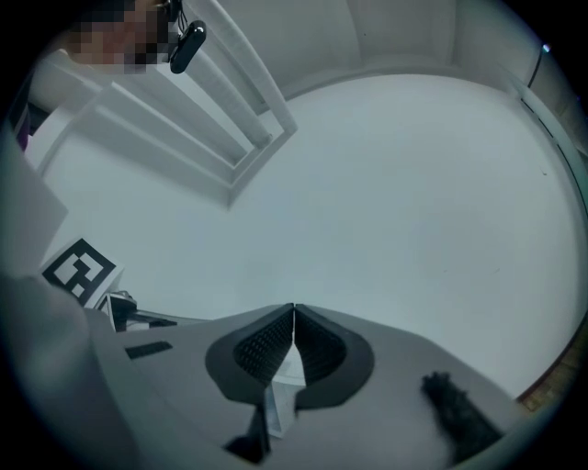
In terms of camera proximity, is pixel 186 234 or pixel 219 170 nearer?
pixel 186 234

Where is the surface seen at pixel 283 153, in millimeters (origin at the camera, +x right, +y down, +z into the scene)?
(-65, -486, 764)

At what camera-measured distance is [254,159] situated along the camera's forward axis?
86.9cm

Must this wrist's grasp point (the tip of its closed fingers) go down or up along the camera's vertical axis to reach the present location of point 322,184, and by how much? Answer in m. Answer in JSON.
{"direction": "up", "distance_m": 0.278}

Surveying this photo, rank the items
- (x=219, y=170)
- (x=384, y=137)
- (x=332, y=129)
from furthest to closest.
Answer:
(x=219, y=170) > (x=332, y=129) > (x=384, y=137)

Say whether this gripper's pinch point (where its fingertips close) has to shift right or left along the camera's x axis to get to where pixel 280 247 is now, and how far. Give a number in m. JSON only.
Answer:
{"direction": "left", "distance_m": 0.053}

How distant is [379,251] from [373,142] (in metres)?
0.525

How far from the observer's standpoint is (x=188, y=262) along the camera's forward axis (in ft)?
1.813

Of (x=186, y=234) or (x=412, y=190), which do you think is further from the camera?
(x=186, y=234)

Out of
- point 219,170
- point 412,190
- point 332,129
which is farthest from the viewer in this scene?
point 219,170

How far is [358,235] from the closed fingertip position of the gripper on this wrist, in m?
0.455

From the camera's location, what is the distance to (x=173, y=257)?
488 mm

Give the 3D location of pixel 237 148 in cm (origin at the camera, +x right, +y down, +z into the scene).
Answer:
(-41.7, -63.4, 88.3)

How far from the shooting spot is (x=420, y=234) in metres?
0.392

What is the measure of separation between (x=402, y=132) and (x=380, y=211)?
482mm

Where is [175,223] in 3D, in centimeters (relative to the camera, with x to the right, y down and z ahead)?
(-54.7, -5.0, 52.1)

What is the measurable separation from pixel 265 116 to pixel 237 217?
97.4 centimetres

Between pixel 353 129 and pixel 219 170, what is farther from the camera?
pixel 219 170

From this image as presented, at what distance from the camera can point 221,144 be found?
0.815 metres

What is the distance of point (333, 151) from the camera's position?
0.625m

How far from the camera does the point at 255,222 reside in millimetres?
699

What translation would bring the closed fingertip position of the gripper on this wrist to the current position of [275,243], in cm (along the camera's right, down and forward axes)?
(-8.0, -1.0, 51.6)

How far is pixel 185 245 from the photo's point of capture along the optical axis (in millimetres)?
552

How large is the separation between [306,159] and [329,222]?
383 mm

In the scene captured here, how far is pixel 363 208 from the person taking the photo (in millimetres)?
503

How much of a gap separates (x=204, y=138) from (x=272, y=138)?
46.3cm

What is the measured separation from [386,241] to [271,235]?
480mm
